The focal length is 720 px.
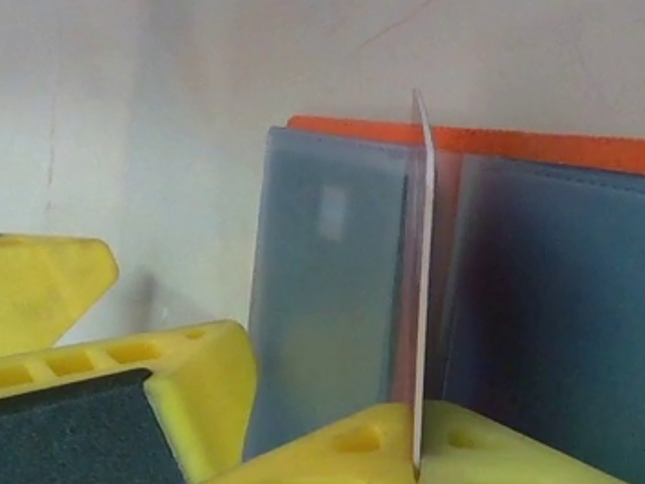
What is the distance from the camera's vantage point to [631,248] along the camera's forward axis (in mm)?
87

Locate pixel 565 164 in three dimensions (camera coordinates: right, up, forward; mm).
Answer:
(36, 11, 102)

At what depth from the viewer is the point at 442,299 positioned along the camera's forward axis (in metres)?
0.12

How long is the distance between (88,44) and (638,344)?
11.96 inches

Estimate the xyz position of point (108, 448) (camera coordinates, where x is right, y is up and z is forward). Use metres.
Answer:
(-0.035, -0.034, 0.125)

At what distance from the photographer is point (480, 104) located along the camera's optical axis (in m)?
0.13

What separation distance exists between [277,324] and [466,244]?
61 millimetres

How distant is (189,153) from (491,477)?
179mm

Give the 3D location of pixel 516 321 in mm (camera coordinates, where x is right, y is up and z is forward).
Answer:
(29, -12, 104)

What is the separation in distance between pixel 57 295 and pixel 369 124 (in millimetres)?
134

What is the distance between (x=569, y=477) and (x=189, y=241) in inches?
6.89

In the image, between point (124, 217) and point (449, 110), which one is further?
point (124, 217)

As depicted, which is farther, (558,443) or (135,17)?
(135,17)

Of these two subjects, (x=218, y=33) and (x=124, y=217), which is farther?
(x=124, y=217)

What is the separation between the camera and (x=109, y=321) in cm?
29.2

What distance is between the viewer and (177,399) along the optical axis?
0.13 metres

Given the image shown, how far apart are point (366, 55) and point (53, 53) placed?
0.905 feet

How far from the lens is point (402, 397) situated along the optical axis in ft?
0.40

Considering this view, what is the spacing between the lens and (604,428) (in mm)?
90

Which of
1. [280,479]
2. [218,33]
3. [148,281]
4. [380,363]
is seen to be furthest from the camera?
[148,281]

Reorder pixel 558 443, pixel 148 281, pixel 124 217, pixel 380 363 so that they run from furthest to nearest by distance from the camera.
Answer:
1. pixel 124 217
2. pixel 148 281
3. pixel 380 363
4. pixel 558 443

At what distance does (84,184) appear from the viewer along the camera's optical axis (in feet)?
1.07

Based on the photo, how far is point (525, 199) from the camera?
103 millimetres
